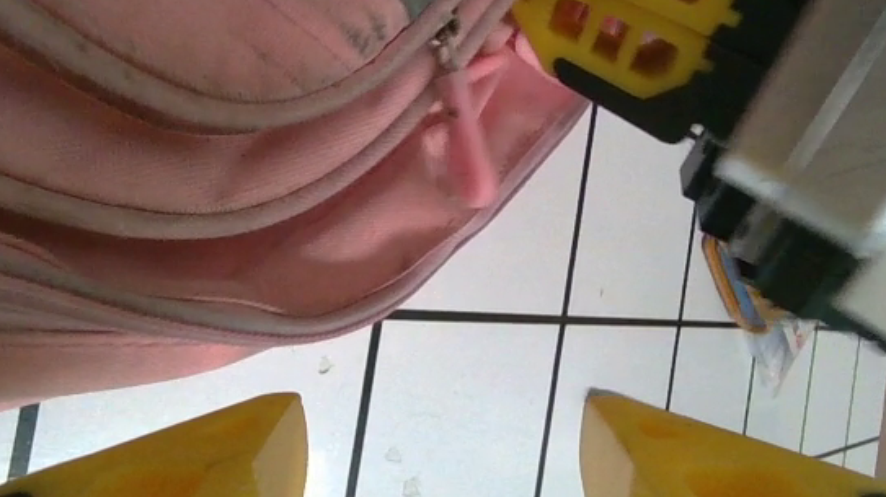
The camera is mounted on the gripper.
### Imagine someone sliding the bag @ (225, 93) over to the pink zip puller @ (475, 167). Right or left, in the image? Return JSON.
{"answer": "right"}

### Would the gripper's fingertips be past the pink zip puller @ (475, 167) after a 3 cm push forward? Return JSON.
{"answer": false}

